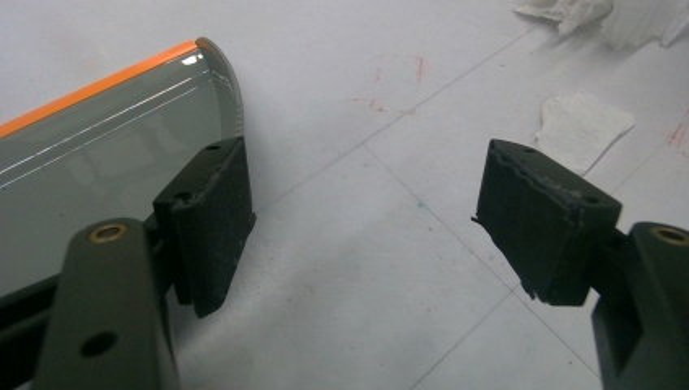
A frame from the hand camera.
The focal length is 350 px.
The photo places the dustpan located at (98,153) at a depth of 17cm.
Measured from the camera, the farther of the surface at (197,114) and the surface at (488,294) is the surface at (197,114).
From the viewpoint of this photo, the scrap located at (584,122) is 17cm away.
Seen from the camera, the surface at (467,233) lies at a depth of 15cm.
Going straight from the surface at (332,229) to the surface at (582,244) covers 10cm.
The range from the camera to the surface at (332,229) is 15cm.
The surface at (254,239) lies at roughly 15cm from the camera.
The photo places the surface at (582,244) at a depth of 7cm.
